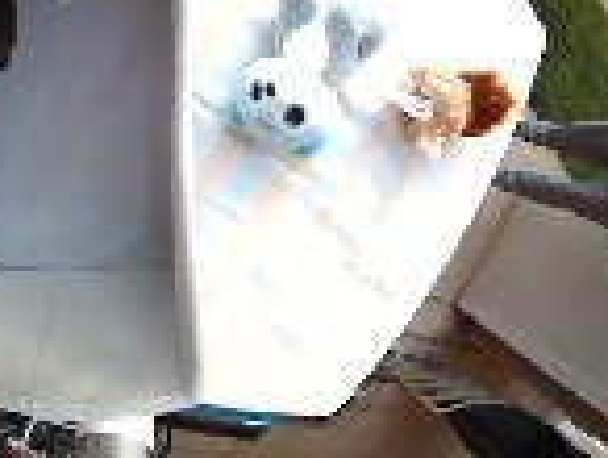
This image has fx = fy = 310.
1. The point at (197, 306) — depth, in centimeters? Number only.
13.9
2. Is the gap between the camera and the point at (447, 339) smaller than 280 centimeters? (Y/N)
Y
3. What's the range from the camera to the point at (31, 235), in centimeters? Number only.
22.8
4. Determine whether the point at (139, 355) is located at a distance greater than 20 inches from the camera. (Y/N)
N
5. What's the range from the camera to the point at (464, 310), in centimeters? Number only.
173.3
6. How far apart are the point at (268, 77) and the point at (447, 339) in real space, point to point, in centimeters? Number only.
211.2
